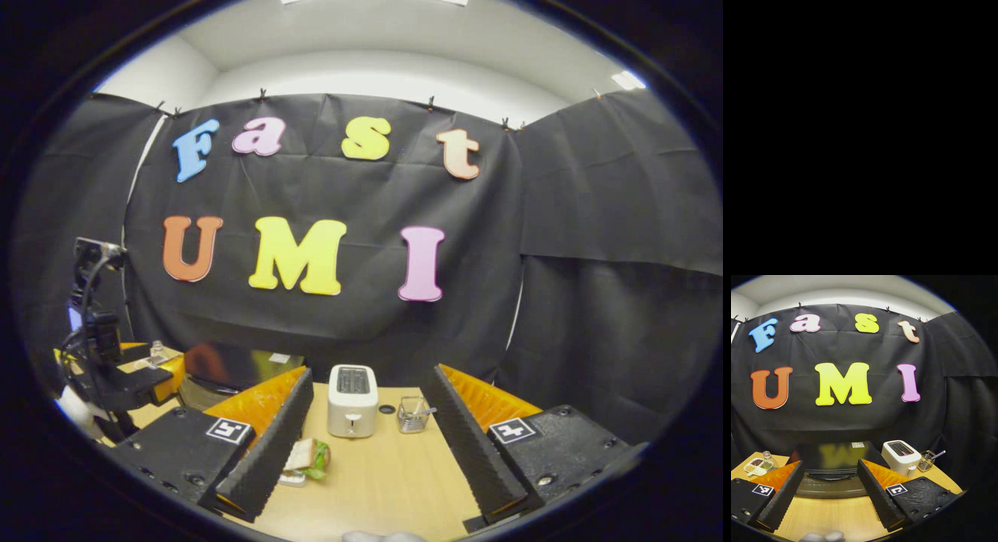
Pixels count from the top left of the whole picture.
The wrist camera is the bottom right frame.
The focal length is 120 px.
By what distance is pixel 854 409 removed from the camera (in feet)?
2.33

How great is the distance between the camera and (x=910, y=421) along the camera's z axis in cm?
81.8

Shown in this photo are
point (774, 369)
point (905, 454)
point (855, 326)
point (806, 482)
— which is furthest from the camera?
point (855, 326)

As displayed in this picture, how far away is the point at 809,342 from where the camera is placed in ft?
1.91

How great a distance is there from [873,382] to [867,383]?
0.04m

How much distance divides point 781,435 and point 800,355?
0.59 meters

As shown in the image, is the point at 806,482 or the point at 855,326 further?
the point at 855,326

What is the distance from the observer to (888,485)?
0.260ft

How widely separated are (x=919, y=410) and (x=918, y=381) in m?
0.23

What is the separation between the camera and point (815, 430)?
64.3 centimetres

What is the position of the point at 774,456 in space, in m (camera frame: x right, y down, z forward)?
(-0.513, 0.339, 0.500)

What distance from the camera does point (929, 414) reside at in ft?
2.61

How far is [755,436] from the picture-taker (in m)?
0.51

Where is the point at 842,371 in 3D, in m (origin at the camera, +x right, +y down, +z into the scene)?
(-0.121, -0.256, 0.674)

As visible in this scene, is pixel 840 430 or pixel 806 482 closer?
pixel 806 482

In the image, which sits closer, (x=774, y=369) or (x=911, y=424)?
(x=774, y=369)

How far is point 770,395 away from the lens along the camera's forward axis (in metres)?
0.54

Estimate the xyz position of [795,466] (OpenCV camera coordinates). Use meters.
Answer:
(-0.073, 0.076, 0.101)

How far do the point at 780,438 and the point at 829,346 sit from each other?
2.423 ft

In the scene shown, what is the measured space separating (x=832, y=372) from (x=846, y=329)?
38.6 centimetres

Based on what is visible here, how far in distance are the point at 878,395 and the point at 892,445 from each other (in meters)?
0.37

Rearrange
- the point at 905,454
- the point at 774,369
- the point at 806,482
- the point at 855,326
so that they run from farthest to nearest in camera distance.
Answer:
the point at 855,326 → the point at 774,369 → the point at 905,454 → the point at 806,482

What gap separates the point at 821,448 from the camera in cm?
38.6
